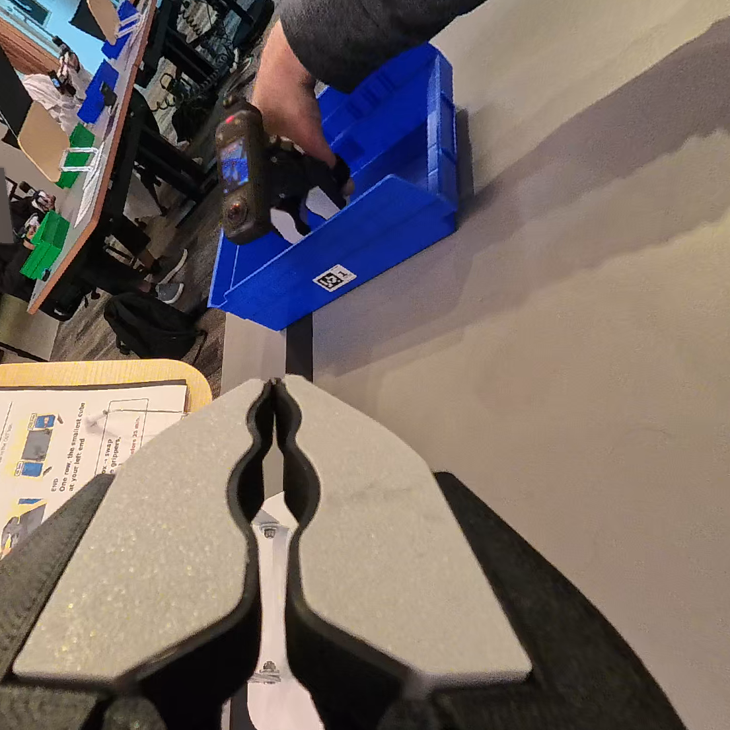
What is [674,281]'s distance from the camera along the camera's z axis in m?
0.393

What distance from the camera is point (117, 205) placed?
233.2 centimetres

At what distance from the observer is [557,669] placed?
6.5cm

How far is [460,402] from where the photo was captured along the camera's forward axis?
18.14 inches

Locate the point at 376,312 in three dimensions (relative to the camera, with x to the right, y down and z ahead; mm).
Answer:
(3, -50, 584)

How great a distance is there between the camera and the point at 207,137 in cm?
374.4

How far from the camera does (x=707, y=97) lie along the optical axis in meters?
0.439

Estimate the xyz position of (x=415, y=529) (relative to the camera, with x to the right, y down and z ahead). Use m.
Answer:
(0.007, 0.026, 0.082)

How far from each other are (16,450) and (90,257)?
2345 mm

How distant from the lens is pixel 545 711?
59mm

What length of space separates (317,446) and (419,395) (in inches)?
15.61

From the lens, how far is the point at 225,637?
0.062 metres

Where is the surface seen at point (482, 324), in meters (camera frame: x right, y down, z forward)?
(0.091, -0.028, 0.482)

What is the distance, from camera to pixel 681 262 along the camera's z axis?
0.396 meters
